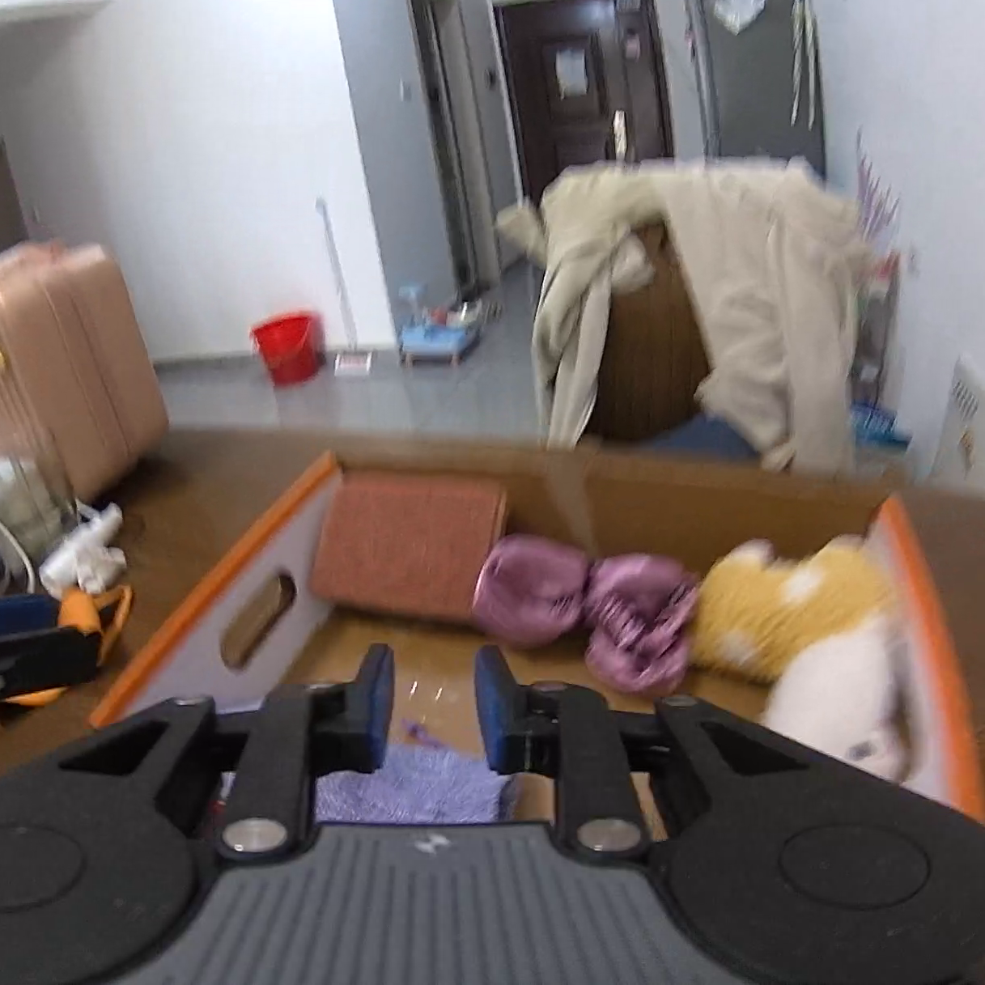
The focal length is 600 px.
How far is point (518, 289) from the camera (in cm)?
364.6
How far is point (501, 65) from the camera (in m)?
3.466
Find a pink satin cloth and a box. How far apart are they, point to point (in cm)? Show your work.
Pink satin cloth: at (538, 588), depth ≈ 28.3 cm
Box: at (251, 628), depth ≈ 30.1 cm
Difference across the image ≈ 14.7 cm
Depth difference = 30.1 - 28.3 = 1.8 cm
Straight-line distance = √(difference across the image² + depth difference²) = √(14.7² + 1.8²) = 14.8 cm
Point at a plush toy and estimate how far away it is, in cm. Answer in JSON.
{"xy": [763, 610], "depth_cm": 23.7}
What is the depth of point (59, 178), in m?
2.828
